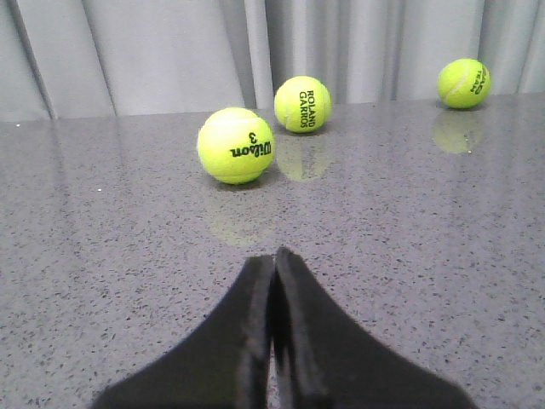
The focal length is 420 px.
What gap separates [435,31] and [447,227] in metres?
0.414

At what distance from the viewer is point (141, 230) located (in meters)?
0.317

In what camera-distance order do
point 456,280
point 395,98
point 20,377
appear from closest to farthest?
point 20,377
point 456,280
point 395,98

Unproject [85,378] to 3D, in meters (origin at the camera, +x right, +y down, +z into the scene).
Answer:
(-0.086, 0.089, 0.194)

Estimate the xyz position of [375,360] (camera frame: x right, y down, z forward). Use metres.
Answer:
(0.017, 0.028, 0.068)

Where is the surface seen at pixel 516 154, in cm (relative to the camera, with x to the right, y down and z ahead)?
(23.9, -3.0, 41.4)

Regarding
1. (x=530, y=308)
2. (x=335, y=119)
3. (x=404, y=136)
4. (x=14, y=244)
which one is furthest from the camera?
(x=335, y=119)

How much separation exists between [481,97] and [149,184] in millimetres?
435

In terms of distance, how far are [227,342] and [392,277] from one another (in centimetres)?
19.4

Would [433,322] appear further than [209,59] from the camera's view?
No

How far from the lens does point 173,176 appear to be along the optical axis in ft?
1.353

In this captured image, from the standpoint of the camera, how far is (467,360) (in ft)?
0.626

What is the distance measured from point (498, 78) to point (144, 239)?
584 millimetres

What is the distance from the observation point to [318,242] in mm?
288

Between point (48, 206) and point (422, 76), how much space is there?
0.535m

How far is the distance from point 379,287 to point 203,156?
0.620 feet

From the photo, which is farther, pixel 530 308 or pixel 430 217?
pixel 430 217

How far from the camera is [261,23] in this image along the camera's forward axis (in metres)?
0.597

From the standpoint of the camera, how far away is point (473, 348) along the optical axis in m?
0.197

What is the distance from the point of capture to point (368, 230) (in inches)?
11.76

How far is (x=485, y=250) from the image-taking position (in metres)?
0.269

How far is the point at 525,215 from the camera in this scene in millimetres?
306

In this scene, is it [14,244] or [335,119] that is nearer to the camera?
[14,244]
